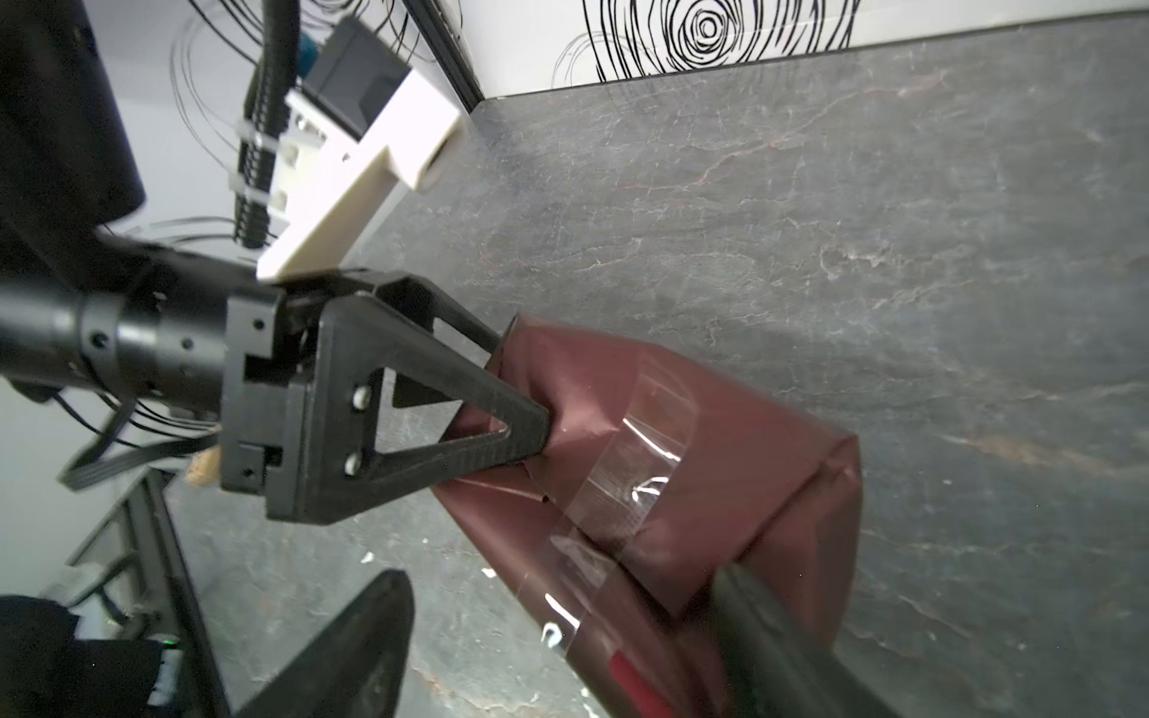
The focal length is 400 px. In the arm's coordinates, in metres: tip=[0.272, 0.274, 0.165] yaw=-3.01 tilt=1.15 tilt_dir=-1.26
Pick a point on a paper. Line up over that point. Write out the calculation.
Paper: at (745, 472)
Where the gripper would land: (584, 595)
Error right in the image: about 0.047 m
Error up in the image: about 0.025 m
Image right, in the arm's axes = (cos(yaw), sin(yaw)) = (cos(-3.01), sin(-3.01)) = (-0.991, -0.131)
Image up, in the arm's axes = (-sin(yaw), cos(yaw)) = (0.131, -0.991)
Move = error right * image right + error up * image up = 0.047 * (-0.991, -0.131) + 0.025 * (0.131, -0.991) = (-0.043, -0.031) m
New position = tip + move = (0.272, 0.274) + (-0.043, -0.031) = (0.229, 0.243) m
Distance to move = sqrt((-0.043)^2 + (-0.031)^2) = 0.053 m
Lined up to begin with (within 0.02 m)? 0.053 >= 0.02, so no
